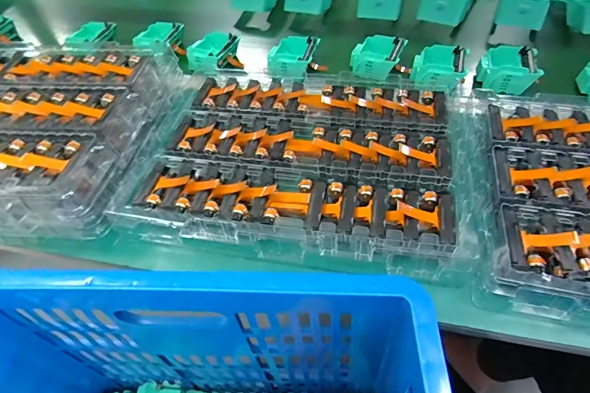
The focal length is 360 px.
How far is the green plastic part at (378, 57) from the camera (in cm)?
58.8
